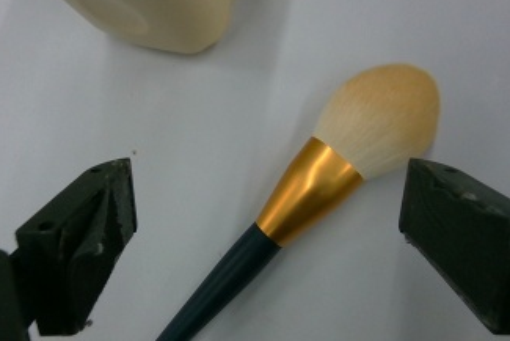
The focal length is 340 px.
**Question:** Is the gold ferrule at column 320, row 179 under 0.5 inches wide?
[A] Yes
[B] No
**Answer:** [B]

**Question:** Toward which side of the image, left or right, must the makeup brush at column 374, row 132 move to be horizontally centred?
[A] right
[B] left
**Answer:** [B]

